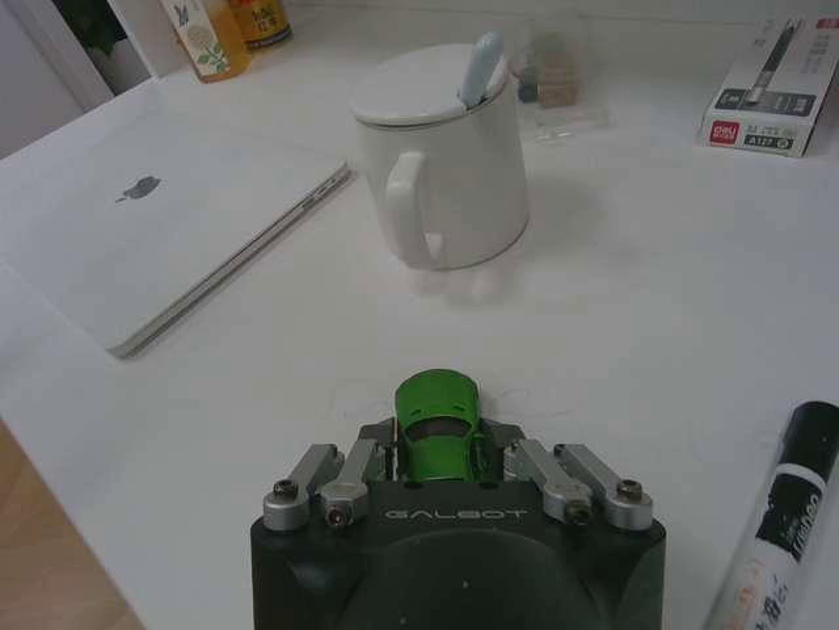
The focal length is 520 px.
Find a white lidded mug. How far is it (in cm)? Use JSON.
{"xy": [439, 158], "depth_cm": 24.6}
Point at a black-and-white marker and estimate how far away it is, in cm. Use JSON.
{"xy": [785, 513], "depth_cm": 16.8}
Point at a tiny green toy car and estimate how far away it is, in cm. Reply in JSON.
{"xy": [439, 425], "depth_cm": 20.2}
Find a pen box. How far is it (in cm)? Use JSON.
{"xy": [776, 88], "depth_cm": 31.2}
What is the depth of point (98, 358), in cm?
31.2
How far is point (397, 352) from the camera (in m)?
0.267
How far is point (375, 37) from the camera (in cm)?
57.8
